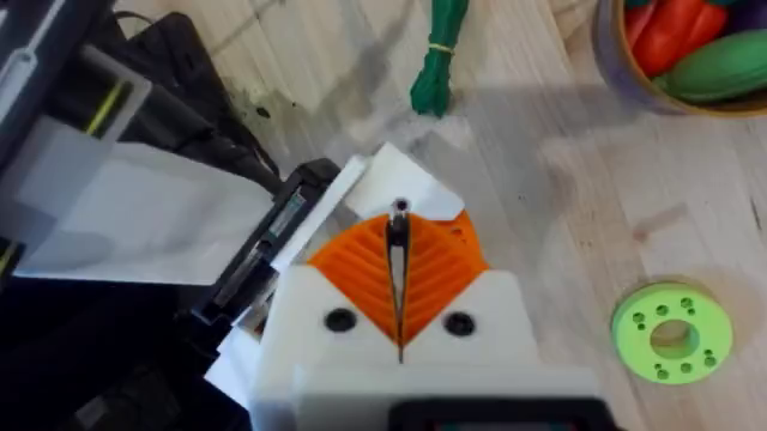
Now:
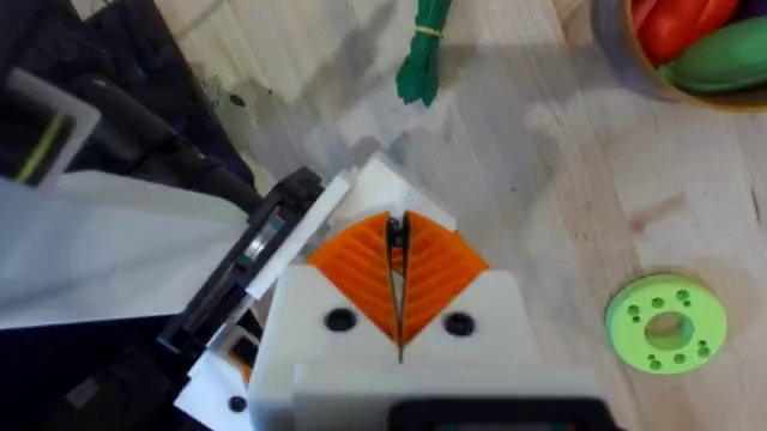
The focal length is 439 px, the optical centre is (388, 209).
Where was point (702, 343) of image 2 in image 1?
[708, 352]
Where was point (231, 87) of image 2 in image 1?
[258, 100]
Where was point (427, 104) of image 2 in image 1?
[438, 116]
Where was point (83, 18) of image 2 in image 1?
[127, 37]
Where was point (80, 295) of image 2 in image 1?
[130, 253]
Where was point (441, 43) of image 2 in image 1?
[453, 62]
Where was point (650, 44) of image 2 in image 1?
[644, 59]
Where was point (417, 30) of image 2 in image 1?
[430, 47]
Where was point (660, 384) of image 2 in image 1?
[668, 395]
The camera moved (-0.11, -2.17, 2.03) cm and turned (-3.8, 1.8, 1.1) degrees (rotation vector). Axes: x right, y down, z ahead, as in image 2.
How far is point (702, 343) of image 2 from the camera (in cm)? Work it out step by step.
Match in image 1: (708, 352)
Lens distortion: small
With the camera's turn undone = (708, 352) rotated by (3.8, -1.8, -1.1) degrees = (684, 312)
Parallax in y = 312 - 343 = -31 px
Pixels from centre = 312 - 209 = 103 px
Depth = (focal length * move down - pixels from centre * move ahead) / parallax = (439 * (-2.17) - 103 * 2.03) / (-31) = (-952.63 - 209.09) / (-31) = -1161.72 / (-31) = 37.5 cm
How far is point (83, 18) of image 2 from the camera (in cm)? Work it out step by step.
Match in image 1: (127, 37)
Lens distortion: small
With the camera's turn undone = (127, 37) rotated by (3.8, -1.8, -1.1) degrees = (96, 4)
Parallax in y = 4 - 18 = -14 px
Pixels from centre = 4 - 209 = -205 px
Depth = (focal length * move down - pixels from centre * move ahead) / parallax = (439 * (-2.17) - (-205) * 2.03) / (-14) = (-952.63 - (-416.15)) / (-14) = -536.48 / (-14) = 38.3 cm
